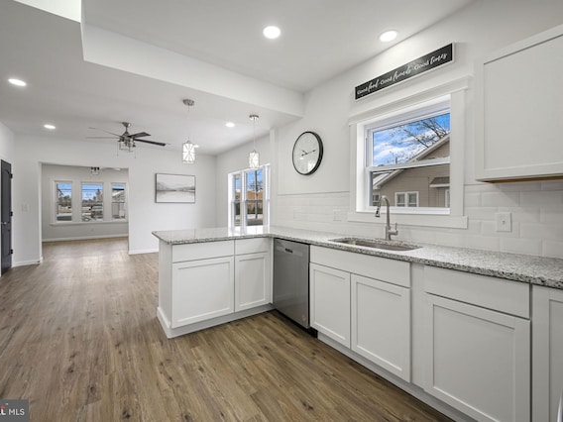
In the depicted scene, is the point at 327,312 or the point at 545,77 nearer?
the point at 545,77

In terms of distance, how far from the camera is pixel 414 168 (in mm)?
2474

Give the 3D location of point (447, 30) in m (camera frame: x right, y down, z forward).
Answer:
(1.29, -1.41, 2.06)

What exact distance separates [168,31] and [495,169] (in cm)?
266

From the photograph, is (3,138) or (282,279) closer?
(282,279)

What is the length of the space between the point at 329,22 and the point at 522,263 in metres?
2.18

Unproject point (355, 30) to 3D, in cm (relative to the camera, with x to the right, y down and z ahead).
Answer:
(63, -155, 224)

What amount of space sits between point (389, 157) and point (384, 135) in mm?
238

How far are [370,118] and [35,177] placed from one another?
6.57 meters

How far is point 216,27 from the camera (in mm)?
2206

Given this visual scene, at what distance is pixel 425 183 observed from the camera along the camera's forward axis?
239 centimetres

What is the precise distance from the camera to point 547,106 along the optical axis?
1332mm

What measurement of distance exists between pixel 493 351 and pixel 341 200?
188cm

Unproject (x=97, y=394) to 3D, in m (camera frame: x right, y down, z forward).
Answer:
(-1.19, 1.18, 1.66)

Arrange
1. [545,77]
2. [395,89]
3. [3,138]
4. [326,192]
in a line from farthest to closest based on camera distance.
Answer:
[3,138], [326,192], [395,89], [545,77]

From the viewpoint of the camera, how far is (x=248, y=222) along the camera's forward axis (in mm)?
6312

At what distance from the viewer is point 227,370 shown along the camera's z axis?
75.9 inches

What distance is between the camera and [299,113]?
3.43m

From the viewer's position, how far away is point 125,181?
9.80 m

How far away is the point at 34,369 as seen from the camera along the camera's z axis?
75.1 inches

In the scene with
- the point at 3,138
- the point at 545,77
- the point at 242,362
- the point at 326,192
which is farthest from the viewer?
the point at 3,138

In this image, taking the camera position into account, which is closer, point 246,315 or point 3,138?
point 246,315

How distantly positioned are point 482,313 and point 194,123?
4.67m
